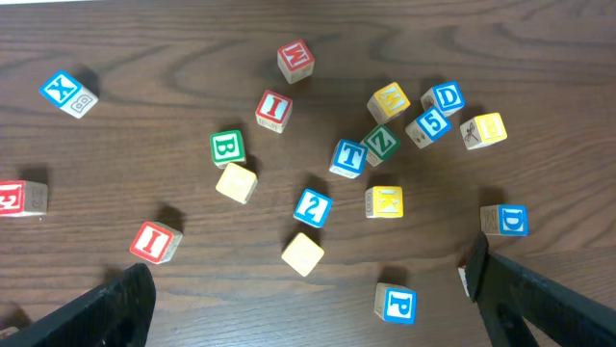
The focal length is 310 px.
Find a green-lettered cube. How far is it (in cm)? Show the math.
Pixel: (225, 141)
Edge pixels: (211, 152), (242, 146)
Apparent size = √((242 - 211)² + (152 - 146)²) = 32 px
Physical size ≈ 3.1 cm
Distance = focal length × physical size / apparent size = 310 × 3.1 / 32 = 30.0 cm
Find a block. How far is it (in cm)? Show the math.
Pixel: (63, 91)
Edge pixels: (58, 107), (78, 82)
Apparent size = √((78 - 58)² + (107 - 82)²) = 32 px
Physical size ≈ 3.1 cm
Distance = focal length × physical size / apparent size = 310 × 3.1 / 32 = 30.0 cm
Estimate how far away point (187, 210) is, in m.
0.32
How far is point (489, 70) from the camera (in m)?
0.39
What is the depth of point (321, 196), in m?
0.31
